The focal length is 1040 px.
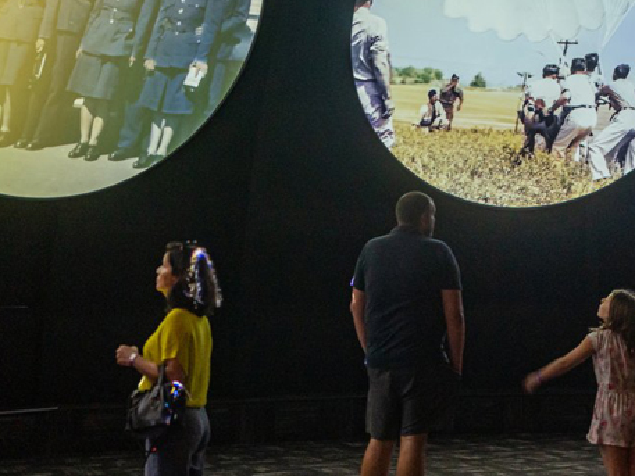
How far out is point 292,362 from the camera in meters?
7.39

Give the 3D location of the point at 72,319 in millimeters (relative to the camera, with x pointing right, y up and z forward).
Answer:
(-1568, -522, 6731)

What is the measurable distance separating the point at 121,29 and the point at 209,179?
1.22m

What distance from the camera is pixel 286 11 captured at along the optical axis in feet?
23.0

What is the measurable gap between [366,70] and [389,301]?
3236mm

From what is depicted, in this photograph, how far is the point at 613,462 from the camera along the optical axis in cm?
400

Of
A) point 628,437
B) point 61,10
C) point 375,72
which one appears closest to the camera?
point 628,437

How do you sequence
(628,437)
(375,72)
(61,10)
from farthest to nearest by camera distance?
(375,72) > (61,10) > (628,437)

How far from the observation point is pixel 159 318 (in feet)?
22.9

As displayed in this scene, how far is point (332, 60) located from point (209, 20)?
3.32ft

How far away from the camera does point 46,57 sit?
6.09 meters

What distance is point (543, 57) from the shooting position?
733cm

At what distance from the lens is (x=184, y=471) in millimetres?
3129

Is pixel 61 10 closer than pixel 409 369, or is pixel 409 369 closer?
pixel 409 369

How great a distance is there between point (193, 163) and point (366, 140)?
48.9 inches

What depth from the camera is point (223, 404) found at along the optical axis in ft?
22.8

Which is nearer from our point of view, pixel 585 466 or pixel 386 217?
pixel 585 466

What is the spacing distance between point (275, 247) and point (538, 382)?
3672mm

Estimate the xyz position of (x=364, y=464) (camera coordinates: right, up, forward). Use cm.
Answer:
(19, -90, 422)

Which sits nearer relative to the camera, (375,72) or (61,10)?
(61,10)

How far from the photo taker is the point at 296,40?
7074 millimetres

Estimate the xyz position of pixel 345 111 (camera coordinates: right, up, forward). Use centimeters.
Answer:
(19, 88, 725)

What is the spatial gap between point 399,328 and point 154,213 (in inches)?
121
